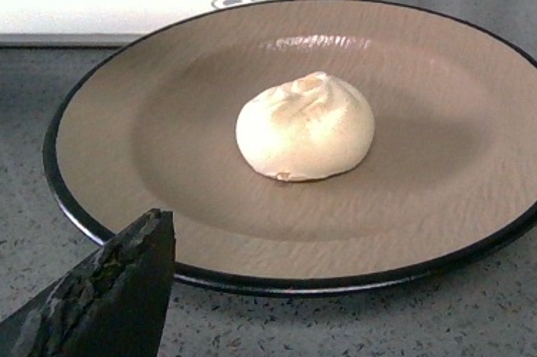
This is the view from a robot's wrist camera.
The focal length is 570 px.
Projected onto the approach axis, the distance from the fingertips to the plate at (470, 160) comes to 125 millimetres.
In the left-right direction, the plate at (470, 160) is displaced from the claw by 46 millimetres to the right.
